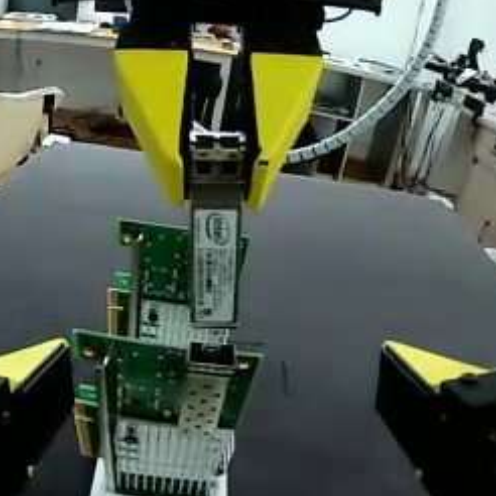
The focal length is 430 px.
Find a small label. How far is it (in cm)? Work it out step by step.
Position in the image: (214, 285)
Endpoints: (215, 210), (215, 323)
Size in the image = 323 - 210 = 113 px
Actual size ≈ 3.7 cm
Distance from the camera = focal length · actual size / size in the image = 430 · 3.7 / 113 = 14.1 cm
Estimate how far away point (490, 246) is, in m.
1.719
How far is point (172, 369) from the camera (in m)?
0.139
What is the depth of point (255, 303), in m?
0.390
